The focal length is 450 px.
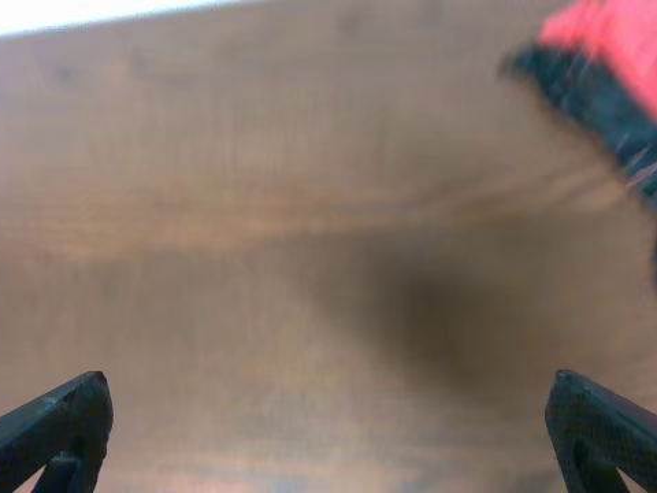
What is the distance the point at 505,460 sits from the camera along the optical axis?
277 mm

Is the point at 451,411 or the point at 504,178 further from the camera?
the point at 504,178

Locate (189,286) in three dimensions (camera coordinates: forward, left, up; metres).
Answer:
(0.358, 0.112, -0.033)

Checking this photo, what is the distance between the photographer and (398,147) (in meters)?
0.402

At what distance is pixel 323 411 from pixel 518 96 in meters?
0.331

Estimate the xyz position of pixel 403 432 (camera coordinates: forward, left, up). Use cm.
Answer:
(29.2, -4.9, -12.2)

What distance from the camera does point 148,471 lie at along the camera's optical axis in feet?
0.973

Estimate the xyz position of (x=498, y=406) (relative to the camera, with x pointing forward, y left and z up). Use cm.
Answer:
(29.2, -11.2, -10.5)

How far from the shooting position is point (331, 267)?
1.157ft

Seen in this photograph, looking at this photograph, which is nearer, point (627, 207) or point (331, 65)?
point (627, 207)

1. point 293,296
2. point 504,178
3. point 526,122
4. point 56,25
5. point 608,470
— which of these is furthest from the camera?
point 56,25

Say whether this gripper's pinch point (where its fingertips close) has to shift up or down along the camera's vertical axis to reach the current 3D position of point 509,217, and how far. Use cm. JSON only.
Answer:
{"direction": "up", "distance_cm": 5.8}

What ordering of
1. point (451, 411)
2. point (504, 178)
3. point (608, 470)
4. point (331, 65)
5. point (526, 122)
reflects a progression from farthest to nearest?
point (331, 65) → point (526, 122) → point (504, 178) → point (451, 411) → point (608, 470)

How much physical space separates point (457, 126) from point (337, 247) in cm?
16.3

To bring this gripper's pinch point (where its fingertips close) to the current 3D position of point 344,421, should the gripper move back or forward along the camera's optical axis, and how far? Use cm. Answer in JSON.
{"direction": "forward", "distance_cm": 20.4}

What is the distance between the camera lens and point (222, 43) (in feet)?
1.633

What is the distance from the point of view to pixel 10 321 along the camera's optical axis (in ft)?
1.184

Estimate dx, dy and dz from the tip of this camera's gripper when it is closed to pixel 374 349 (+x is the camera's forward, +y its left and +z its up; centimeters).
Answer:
(22.4, -3.4, -4.0)

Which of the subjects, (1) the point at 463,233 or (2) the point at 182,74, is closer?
(1) the point at 463,233

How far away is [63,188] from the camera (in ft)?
1.384

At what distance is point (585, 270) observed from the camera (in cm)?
32.9

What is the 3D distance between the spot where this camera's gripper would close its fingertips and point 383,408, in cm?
22.1

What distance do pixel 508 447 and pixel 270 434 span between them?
0.154 m

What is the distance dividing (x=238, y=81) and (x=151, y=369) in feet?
0.982

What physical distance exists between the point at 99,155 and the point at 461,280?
36.3cm

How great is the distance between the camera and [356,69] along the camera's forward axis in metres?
0.454

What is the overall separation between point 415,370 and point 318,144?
22.0 centimetres
